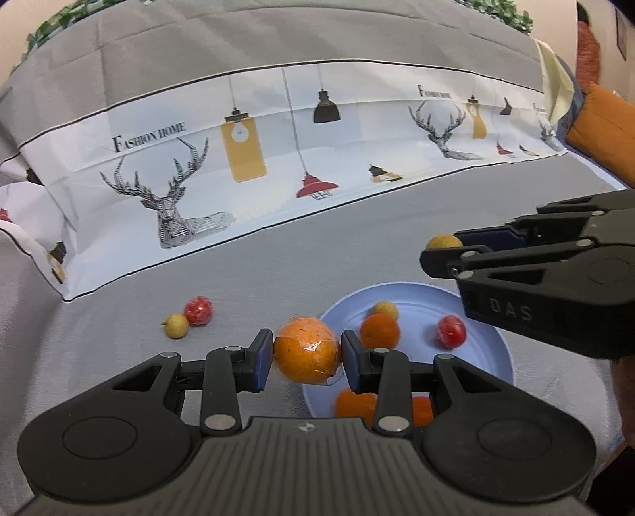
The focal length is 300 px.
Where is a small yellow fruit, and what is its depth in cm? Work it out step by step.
Position in the image: (385, 309)
Edges: (373, 306), (398, 312)
Span in pixels = √((398 - 373)² + (312 - 306)²) = 26 px
Actual span ≈ 2.6 cm
Distance = focal length × actual span / span in pixels = 300 × 2.6 / 26 = 30.0 cm
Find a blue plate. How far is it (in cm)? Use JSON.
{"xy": [486, 353], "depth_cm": 24.9}
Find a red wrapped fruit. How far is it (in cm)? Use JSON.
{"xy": [199, 312], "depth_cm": 29.4}
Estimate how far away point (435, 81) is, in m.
0.553
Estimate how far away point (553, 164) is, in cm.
63.9
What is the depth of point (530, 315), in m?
0.077
